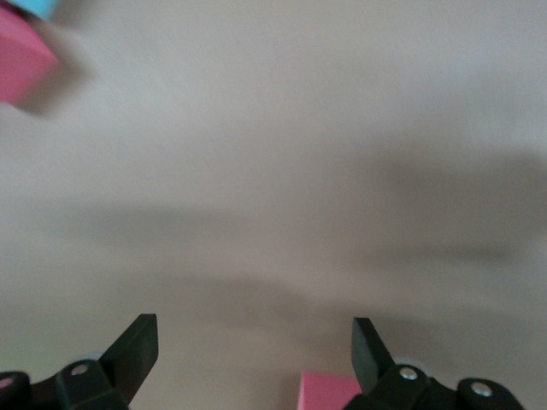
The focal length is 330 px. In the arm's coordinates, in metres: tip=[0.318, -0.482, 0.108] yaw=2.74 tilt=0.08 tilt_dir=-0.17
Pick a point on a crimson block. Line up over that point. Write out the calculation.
Crimson block: at (21, 60)
Where the gripper would land: (275, 267)
Gap right in the picture ≈ -0.195 m
Gap up in the picture ≈ 0.172 m
Picture right, in the arm's axes = (cos(yaw), sin(yaw)) = (cos(2.74), sin(2.74)) = (-0.920, 0.391)
Picture up, in the arm's axes = (-sin(yaw), cos(yaw)) = (-0.391, -0.920)
Move = gap right × picture right + gap up × picture up = -0.195 × (-0.920, 0.391) + 0.172 × (-0.391, -0.920) = (0.112, -0.234) m
New position = tip + move = (0.318, -0.482) + (0.112, -0.234) = (0.430, -0.716) m
Length of the move = √(0.112² + (-0.234)²) = 0.259 m
Lined up before moving (within 0.02 m)? 0.259 ≥ 0.02, so no
